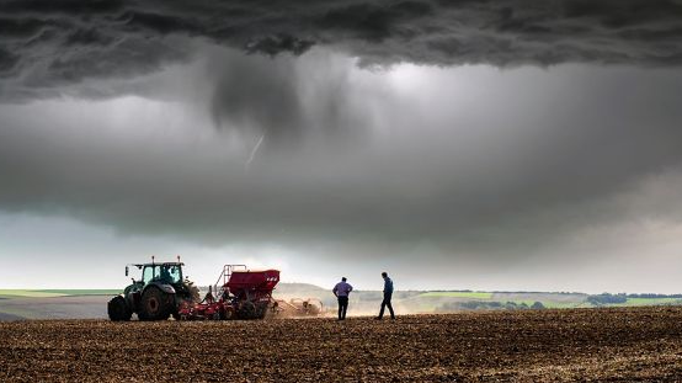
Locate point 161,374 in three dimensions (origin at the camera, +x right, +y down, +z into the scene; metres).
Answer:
(-4.75, 4.87, 25.16)

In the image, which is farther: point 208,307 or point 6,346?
point 208,307

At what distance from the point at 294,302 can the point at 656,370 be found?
31.6 metres

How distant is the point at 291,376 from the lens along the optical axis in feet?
80.3

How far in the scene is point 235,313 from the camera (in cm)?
4905

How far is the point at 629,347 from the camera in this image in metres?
28.3

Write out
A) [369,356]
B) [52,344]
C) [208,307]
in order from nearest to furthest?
[369,356] < [52,344] < [208,307]

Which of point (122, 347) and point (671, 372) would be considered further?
point (122, 347)

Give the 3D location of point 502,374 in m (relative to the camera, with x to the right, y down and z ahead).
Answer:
(3.98, 4.51, 23.65)

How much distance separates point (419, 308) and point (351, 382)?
4110 centimetres

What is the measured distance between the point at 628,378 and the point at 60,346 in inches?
770

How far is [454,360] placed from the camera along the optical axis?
26957 mm

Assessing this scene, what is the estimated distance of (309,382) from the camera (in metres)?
23.3

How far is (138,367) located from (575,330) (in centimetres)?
1581

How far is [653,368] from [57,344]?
20498 mm

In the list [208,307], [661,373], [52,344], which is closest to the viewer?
[661,373]

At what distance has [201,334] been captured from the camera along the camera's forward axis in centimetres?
3675

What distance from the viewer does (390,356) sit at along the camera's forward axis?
28.0 metres

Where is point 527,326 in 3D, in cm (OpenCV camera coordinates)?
(707, 514, 3649)

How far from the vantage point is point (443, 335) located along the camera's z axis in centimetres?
3400

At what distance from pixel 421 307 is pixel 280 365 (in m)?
40.8

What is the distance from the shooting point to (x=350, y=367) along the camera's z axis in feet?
84.4

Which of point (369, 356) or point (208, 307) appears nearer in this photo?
point (369, 356)
